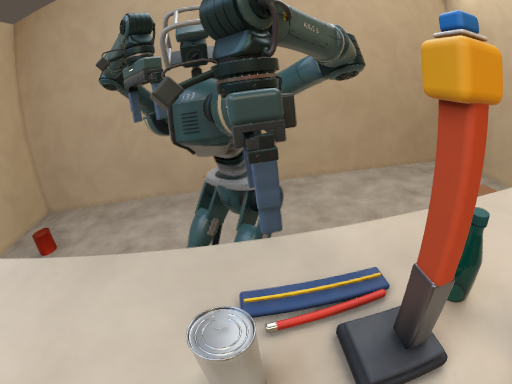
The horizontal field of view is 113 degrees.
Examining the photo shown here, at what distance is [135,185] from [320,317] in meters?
3.256

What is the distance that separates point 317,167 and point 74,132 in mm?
3246

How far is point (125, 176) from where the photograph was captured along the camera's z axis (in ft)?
10.117

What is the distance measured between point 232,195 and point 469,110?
0.878 m

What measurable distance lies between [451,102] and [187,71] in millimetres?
3010

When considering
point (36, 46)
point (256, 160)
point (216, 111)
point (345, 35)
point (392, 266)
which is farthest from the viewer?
point (36, 46)

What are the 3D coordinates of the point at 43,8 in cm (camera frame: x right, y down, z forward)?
(-289.6, -250.1, 205.5)

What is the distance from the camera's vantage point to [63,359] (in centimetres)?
28.5

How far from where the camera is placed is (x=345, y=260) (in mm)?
489

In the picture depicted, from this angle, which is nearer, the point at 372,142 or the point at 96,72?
the point at 96,72

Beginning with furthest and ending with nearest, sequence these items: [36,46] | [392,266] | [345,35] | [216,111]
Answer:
[36,46]
[216,111]
[392,266]
[345,35]

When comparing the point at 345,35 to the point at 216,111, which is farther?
the point at 216,111

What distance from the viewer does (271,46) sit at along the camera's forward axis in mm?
218

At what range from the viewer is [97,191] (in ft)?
10.220

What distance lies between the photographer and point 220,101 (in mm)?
628

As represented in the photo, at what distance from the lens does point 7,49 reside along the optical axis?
2.038 metres

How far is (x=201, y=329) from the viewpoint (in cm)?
22.7

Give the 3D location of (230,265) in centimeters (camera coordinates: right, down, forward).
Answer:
(-5.2, 15.1, 52.0)

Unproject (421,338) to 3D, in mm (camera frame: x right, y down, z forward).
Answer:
(202, 179, 238)

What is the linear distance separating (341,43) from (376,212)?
2176mm

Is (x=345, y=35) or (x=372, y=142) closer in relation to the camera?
(x=345, y=35)

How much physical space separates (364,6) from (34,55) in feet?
14.572

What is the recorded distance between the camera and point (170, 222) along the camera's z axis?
8.239ft
